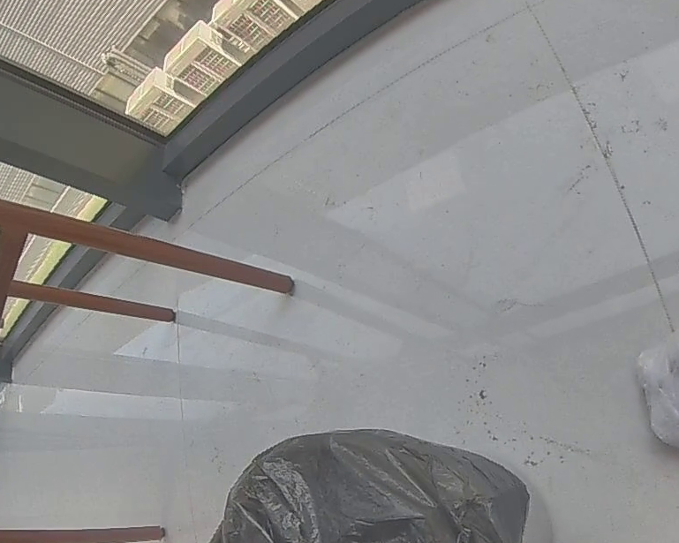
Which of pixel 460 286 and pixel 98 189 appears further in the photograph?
pixel 98 189

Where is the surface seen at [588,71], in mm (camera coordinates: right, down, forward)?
(292, -257, 494)

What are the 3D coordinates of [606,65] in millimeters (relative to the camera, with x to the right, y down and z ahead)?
(309, -262, 480)

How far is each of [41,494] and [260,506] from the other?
1474mm

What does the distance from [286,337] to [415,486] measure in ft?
1.545

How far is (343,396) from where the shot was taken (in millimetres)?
592

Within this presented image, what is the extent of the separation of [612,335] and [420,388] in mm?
228

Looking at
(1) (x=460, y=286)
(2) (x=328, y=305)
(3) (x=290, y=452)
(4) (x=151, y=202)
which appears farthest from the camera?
(4) (x=151, y=202)

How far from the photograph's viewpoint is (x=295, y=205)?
762mm

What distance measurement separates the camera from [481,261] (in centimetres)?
51.7

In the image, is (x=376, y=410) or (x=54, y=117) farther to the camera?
(x=54, y=117)

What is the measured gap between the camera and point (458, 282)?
1.735 feet

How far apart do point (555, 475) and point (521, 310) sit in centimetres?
18.0

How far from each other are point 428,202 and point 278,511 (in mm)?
425

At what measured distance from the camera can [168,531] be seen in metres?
0.781

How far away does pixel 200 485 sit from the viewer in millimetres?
742

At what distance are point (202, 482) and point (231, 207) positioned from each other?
50.0cm

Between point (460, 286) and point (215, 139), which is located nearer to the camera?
point (460, 286)

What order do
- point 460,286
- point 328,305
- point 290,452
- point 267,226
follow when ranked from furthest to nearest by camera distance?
point 267,226 → point 328,305 → point 460,286 → point 290,452

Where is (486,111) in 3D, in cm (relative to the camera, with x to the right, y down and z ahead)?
(18.5, -21.4, 57.4)

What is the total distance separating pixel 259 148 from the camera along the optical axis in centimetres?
88.1

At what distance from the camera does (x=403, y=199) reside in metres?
0.618

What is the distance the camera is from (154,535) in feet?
2.551
